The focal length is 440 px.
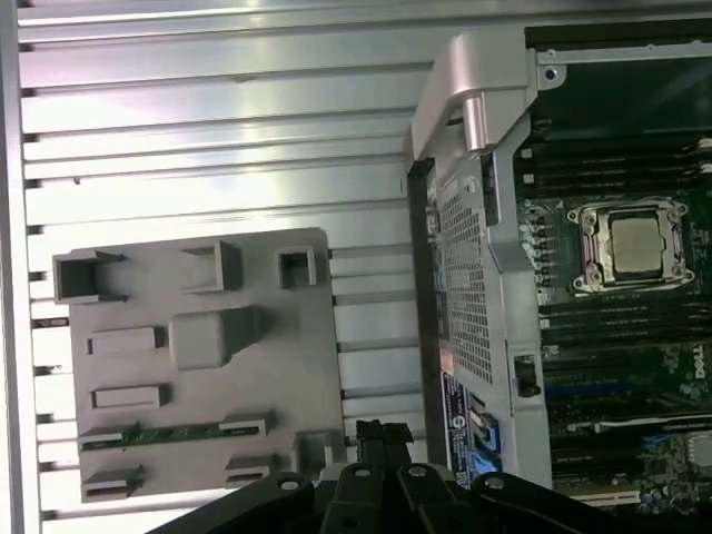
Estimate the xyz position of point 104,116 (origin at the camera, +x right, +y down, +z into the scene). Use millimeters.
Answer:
(-216, -136, 376)

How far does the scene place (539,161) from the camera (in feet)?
1.183

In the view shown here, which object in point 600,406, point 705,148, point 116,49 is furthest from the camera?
point 116,49

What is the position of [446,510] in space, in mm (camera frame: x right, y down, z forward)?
(20, 50, 93)

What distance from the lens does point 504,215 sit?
224 mm

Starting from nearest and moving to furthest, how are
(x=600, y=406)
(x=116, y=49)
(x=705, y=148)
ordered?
(x=600, y=406), (x=705, y=148), (x=116, y=49)

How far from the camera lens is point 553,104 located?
28.8cm

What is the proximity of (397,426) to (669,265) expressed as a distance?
32.0 centimetres

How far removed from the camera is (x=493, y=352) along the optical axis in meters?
0.225

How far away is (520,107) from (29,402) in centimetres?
42.9

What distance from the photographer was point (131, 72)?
1.240 feet

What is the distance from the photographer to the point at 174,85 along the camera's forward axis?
37.8cm

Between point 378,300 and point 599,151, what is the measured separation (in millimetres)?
221

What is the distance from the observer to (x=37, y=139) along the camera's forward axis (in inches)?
14.79

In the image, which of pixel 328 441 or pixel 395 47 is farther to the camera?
pixel 395 47

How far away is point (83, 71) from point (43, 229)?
0.462 feet

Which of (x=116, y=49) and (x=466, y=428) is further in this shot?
(x=116, y=49)

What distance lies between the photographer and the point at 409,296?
0.375 metres

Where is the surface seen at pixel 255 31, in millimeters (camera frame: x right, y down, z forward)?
(-86, -211, 382)

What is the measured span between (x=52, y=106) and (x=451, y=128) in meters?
0.342

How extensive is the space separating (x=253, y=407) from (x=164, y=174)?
212 millimetres

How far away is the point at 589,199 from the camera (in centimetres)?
36.2

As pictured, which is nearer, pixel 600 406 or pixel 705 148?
pixel 600 406
